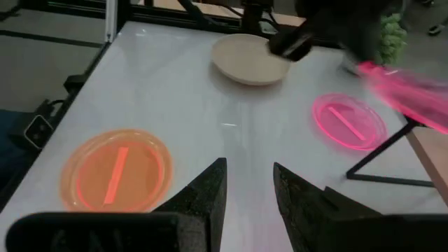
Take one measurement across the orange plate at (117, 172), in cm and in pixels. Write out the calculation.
Real span ≈ 15.5 cm
Edges: (63, 170), (171, 170)
Apparent span = 171 - 63 = 108 px
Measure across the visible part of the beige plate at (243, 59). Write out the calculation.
Real span ≈ 19.4 cm
Edges: (212, 50), (287, 69)
Apparent span = sqrt((287 - 212)^2 + (69 - 50)^2) = 77 px
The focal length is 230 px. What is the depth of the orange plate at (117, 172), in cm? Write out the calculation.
Depth = focal length * real span / apparent span = 230 * 15.5 / 108 = 33.0 cm
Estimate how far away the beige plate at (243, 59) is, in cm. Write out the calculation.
Depth = focal length * real span / apparent span = 230 * 19.4 / 77 = 57.9 cm
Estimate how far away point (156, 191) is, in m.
0.337
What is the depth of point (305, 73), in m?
0.587
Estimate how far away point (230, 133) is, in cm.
43.2
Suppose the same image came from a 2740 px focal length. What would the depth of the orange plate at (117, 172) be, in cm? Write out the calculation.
Depth = focal length * real span / apparent span = 2740 * 15.5 / 108 = 393.2 cm
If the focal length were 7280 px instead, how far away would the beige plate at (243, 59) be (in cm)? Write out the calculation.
Depth = focal length * real span / apparent span = 7280 * 19.4 / 77 = 1834.2 cm
